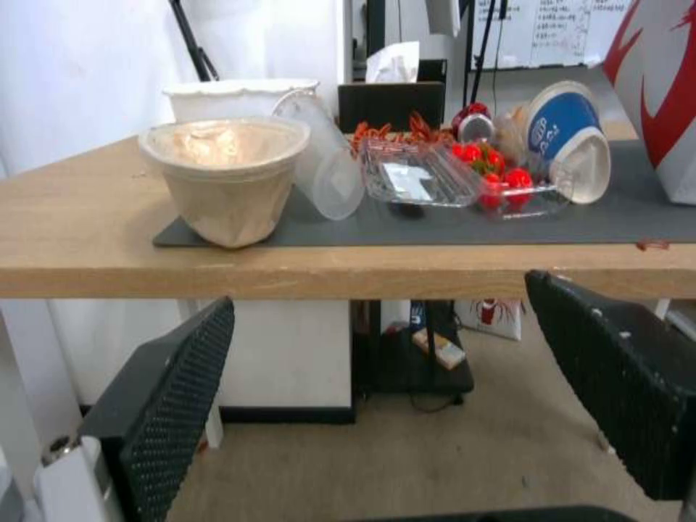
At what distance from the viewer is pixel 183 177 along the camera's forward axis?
0.792ft

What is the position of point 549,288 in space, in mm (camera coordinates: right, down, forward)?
(60, 4, 105)

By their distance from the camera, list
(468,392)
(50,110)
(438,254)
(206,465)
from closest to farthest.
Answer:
(438,254)
(50,110)
(206,465)
(468,392)

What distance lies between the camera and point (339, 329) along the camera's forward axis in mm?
1053

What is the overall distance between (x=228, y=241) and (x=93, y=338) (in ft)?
3.480

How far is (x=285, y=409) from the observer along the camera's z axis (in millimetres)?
1146

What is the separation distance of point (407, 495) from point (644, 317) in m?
0.995

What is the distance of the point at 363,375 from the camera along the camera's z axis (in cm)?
121.2

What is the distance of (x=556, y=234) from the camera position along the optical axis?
0.998ft

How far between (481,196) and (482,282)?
96 mm

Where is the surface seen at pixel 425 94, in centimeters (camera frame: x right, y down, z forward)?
(16.6, -27.7, 74.2)

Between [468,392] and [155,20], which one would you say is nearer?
[155,20]

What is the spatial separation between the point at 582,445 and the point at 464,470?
0.385 meters

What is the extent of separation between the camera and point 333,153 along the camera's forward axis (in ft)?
1.069

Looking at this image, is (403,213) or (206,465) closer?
(403,213)

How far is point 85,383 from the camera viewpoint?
44.61 inches

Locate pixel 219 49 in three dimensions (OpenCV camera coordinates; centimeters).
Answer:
(-30.0, -38.6, 81.6)

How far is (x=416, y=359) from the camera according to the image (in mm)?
1272

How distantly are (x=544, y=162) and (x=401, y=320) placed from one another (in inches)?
37.22

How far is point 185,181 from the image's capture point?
25.4cm

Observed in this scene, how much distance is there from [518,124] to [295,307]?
0.723 m

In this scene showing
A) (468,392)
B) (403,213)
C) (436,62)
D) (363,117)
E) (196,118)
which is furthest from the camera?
(436,62)

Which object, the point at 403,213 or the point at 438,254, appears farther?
the point at 403,213
